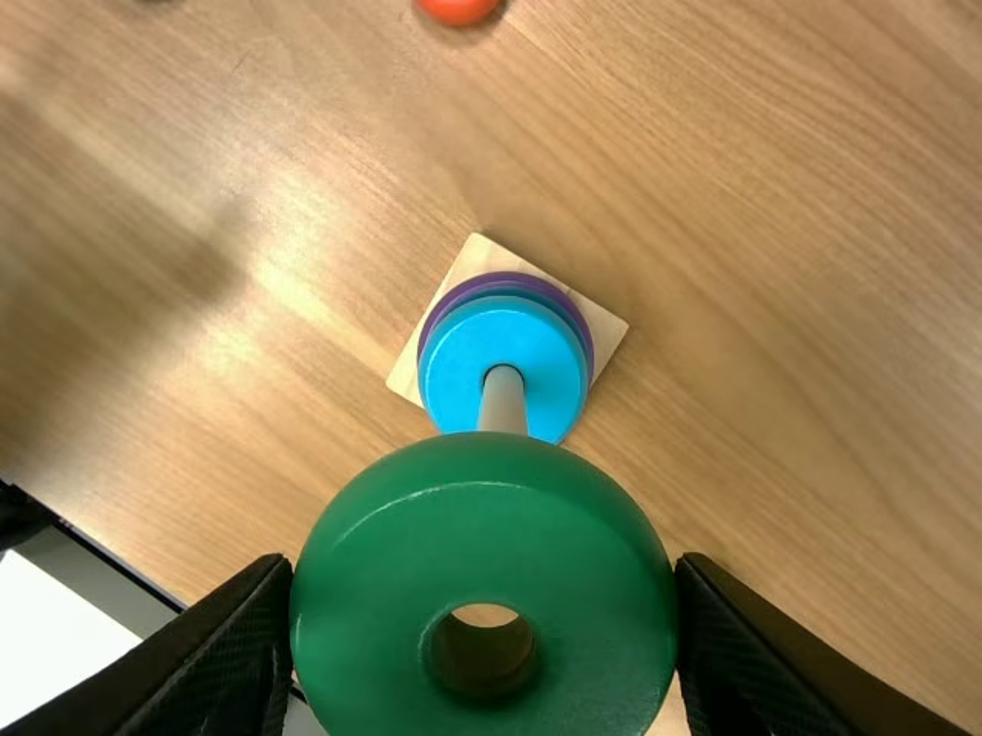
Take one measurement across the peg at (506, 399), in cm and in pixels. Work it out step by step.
Physical size ≈ 1.3 cm
Edge pixels: (483, 397), (525, 401)
Size in the image = √((525 − 483)² + (401 − 397)²) = 42 px
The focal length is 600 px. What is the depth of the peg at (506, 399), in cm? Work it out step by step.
Distance from the camera = focal length × physical size ÷ size in the image = 600 × 1.3 ÷ 42 = 18.6 cm
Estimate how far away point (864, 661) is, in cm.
32.5
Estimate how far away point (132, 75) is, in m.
0.276
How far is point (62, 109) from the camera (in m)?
0.280
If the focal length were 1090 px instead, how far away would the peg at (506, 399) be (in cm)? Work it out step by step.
Distance from the camera = focal length × physical size ÷ size in the image = 1090 × 1.3 ÷ 42 = 33.7 cm
